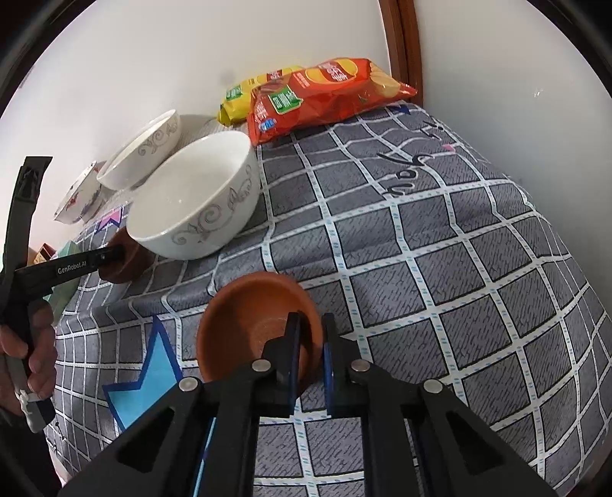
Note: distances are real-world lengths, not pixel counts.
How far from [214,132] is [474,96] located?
44.2 centimetres

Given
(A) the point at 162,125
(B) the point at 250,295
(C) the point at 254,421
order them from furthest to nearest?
(A) the point at 162,125, (B) the point at 250,295, (C) the point at 254,421

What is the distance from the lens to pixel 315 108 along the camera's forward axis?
0.21m

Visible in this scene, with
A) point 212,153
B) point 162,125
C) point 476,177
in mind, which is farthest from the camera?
point 162,125

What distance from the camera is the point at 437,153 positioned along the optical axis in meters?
0.16

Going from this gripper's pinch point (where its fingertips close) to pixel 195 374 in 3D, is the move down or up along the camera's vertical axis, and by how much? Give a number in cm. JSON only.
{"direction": "down", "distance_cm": 4.0}

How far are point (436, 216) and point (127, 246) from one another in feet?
0.97

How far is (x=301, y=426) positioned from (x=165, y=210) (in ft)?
0.68

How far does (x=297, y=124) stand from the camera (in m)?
0.22

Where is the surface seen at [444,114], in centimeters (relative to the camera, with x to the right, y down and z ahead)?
(26.1, -28.5, 34.1)

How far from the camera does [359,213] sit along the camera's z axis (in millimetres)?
145

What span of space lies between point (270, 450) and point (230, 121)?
1.320 feet

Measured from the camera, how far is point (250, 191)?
0.15 metres

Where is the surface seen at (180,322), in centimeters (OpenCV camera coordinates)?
(-9.9, 4.7, 15.5)

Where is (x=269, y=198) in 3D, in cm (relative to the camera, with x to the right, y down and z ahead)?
(-3.6, -5.4, 19.7)

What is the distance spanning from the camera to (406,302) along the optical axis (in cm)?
12.6

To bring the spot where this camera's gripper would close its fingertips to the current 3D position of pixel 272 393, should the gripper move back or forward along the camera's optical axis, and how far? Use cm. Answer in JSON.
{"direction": "back", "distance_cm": 6.4}

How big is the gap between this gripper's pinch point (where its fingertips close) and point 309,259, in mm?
42

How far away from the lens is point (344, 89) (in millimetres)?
207

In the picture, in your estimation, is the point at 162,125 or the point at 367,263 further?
the point at 162,125

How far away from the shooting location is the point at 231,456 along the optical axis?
3.8 cm

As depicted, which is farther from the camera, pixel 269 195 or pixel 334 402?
pixel 269 195

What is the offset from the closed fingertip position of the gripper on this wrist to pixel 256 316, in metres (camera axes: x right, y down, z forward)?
(-0.031, -0.006, -0.005)

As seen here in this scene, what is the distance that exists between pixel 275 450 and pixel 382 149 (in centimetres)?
25.4

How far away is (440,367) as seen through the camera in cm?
10.1

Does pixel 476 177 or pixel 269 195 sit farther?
pixel 269 195

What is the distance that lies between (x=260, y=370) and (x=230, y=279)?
8.8cm
